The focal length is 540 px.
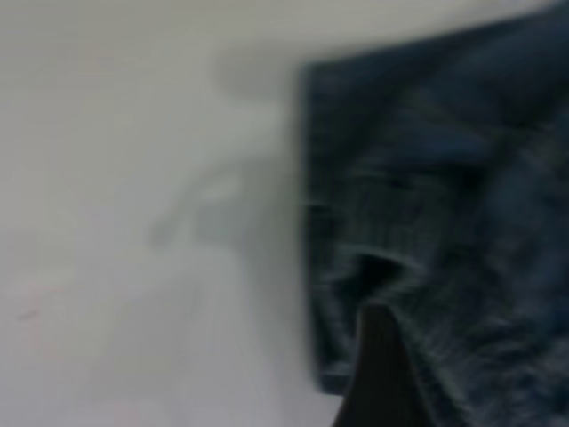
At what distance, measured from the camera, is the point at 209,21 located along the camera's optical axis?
0.962 feet

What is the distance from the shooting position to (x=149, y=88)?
0.30 m

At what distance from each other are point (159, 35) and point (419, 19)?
0.14 m

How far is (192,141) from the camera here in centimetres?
30.0

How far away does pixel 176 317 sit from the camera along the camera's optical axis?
31.2 centimetres

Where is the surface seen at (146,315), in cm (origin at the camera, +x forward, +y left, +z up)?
(31.4, 8.3, -5.5)

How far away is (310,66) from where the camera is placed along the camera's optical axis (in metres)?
0.29

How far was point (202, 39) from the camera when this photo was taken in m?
0.29

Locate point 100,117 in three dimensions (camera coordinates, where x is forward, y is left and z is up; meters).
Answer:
(0.308, 0.106, 0.057)

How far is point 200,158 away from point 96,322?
4.49 inches

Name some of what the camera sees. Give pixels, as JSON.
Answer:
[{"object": "denim", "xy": [444, 205]}]

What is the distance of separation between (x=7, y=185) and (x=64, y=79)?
0.229ft

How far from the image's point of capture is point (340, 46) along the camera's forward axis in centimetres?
28.5

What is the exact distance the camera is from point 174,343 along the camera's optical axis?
312 mm

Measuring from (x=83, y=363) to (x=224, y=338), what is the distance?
3.41 inches
